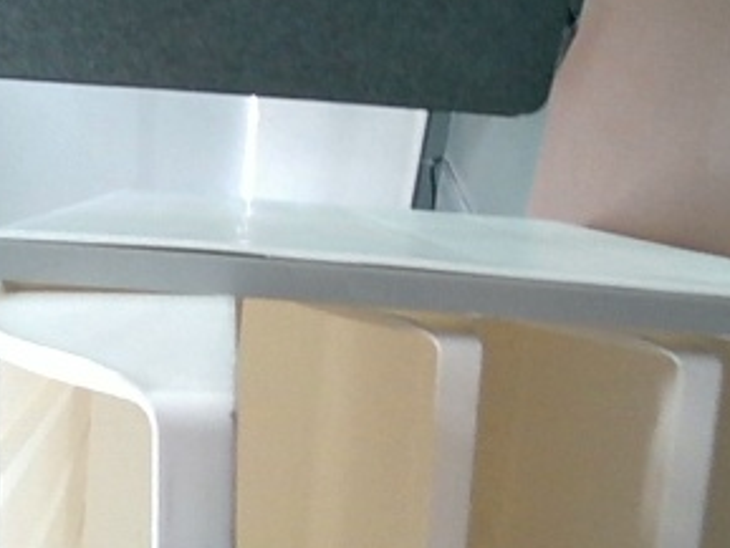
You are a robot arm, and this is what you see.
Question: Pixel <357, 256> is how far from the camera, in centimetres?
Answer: 22.0cm

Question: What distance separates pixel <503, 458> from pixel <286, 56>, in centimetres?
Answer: 246.5cm

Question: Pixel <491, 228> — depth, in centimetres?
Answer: 41.3cm

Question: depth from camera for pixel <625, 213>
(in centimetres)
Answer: 56.3cm

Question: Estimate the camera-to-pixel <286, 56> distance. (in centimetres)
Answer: 266.5cm

